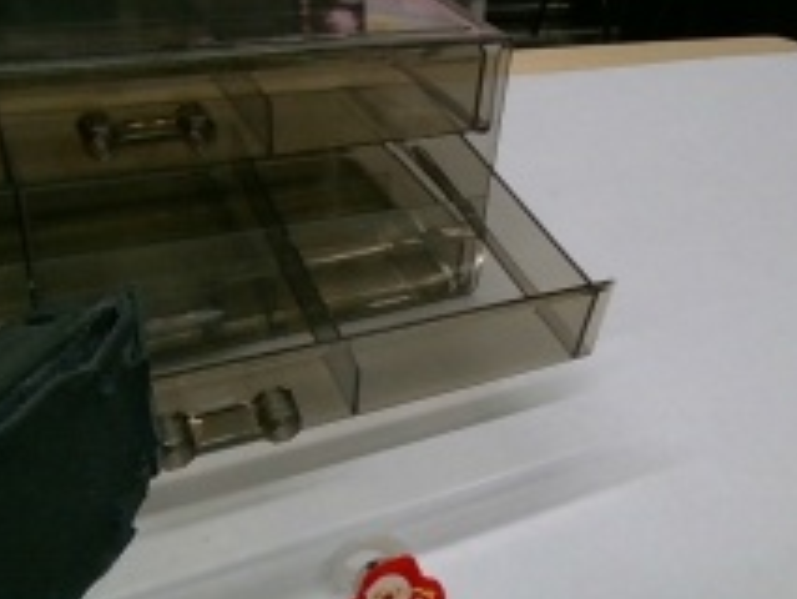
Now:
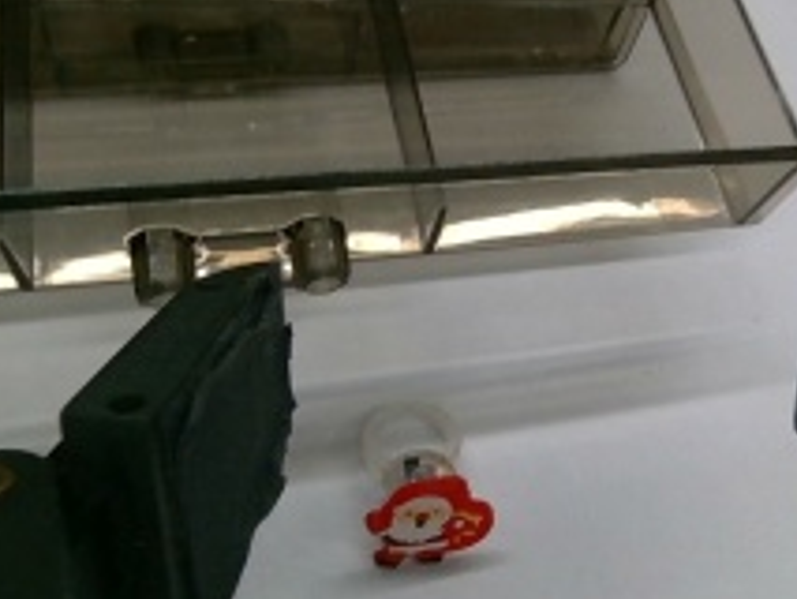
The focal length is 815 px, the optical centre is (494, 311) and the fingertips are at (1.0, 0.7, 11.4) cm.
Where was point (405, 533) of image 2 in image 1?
out of view
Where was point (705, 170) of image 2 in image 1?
[531, 314]
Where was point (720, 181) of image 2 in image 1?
[548, 324]
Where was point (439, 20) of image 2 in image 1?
[335, 275]
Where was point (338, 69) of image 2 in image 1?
[265, 330]
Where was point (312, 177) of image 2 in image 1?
[256, 355]
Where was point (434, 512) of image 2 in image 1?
[397, 591]
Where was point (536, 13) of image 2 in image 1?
[402, 257]
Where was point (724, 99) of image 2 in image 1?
[538, 275]
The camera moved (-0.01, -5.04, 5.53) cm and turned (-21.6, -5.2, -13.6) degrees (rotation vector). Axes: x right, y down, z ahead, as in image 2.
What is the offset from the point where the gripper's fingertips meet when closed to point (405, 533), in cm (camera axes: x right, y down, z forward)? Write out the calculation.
Match in image 1: out of view, so can't triangulate
Depth ≈ 15.2 cm
Right of the camera = (x − centre x) × depth ÷ focal length = (405 − 494) × 15.2 ÷ 815 = -1.7 cm
Down from the camera = (y − centre y) × depth ÷ focal length = (533 − 311) × 15.2 ÷ 815 = 4.1 cm
From the fingertips = (right, down, depth) − fingertips = (-1.7, 4.1, 15.2) − (1.0, 0.7, 11.4) = (-2.7, 3.4, 3.8) cm
Is that point where the fingertips would close? no
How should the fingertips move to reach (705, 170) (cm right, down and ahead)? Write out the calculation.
Match in image 1: (531, 314)
Lens distortion: small
Corrected for the turn = (531, 314) rotated by (21.6, 5.2, 13.6) degrees = (648, 12)
Parallax in y = 12 − 170 = -158 px
Pixels from centre = 12 − 311 = -299 px
Depth = (focal length × move down − pixels from centre × move ahead) ÷ parallax = (815 × (-5.04) − (-299) × 5.53) ÷ (-158) = (-4107.6 − (-1653.47)) ÷ (-158) = -2454.13 ÷ (-158) = 15.5 cm
Right of the camera = (x − centre x) × depth ÷ focal length = (705 − 494) × 15.5 ÷ 815 = 4.0 cm
Down from the camera = (y − centre y) × depth ÷ focal length = (170 − 311) × 15.5 ÷ 815 = -2.7 cm
From the fingertips = (right, down, depth) − fingertips = (4.0, -2.7, 15.5) − (1.0, 0.7, 11.4) = (3.0, -3.4, 4.1) cm
Is that point where the fingertips would close? no
